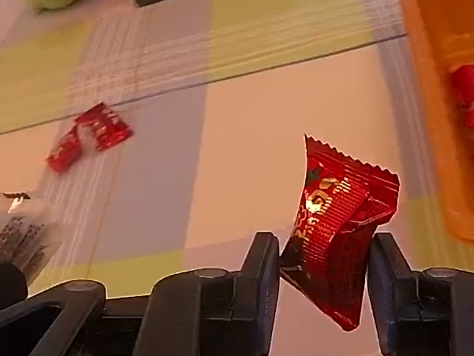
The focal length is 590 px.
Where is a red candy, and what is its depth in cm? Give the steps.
Location: (348, 196)
Edges: (310, 299), (355, 160)
Span in the image = √((355 - 310)² + (299 - 160)²) = 146 px
Real span ≈ 3.6 cm
Depth = focal length · real span / span in the image = 590 · 3.6 / 146 = 14.5 cm
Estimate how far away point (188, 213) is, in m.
0.395
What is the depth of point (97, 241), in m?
0.393
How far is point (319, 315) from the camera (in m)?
0.315
